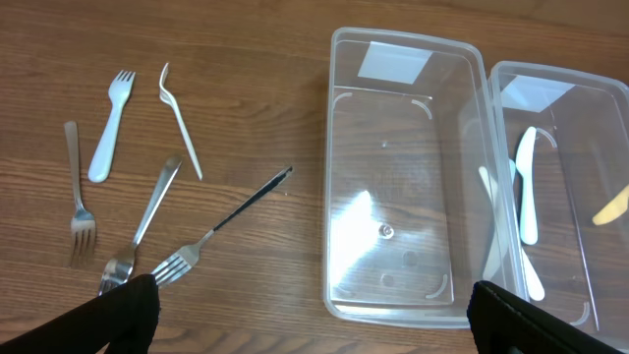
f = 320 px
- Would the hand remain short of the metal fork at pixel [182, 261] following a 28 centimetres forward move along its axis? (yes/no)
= no
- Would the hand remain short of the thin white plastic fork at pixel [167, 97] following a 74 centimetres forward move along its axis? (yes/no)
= no
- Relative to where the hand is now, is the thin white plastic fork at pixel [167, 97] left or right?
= left
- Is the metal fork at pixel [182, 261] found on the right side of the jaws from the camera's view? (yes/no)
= no
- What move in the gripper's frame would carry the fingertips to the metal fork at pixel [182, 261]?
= 14.7 centimetres to the left, 16.4 centimetres down and 20.3 centimetres forward
